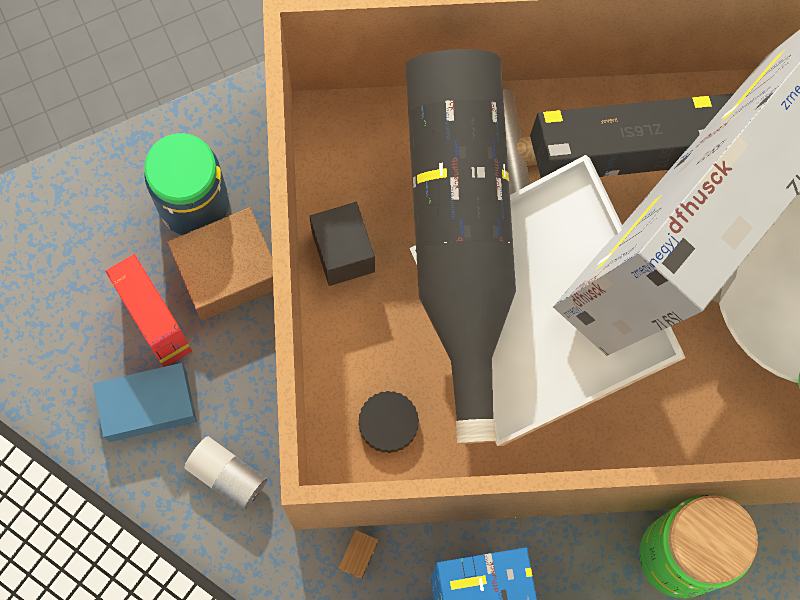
direct distance the spot at (1, 96)–the cap at (388, 421) ... 1.3 m
camera depth of the spot at (1, 96) ... 2.4 m
real distance the block at (342, 243) to the jar at (698, 546) ... 0.4 m
depth at the box at (148, 310) ... 1.3 m
range to the spot at (232, 46) ... 2.4 m
camera-to-cap at (388, 421) distance ... 1.3 m
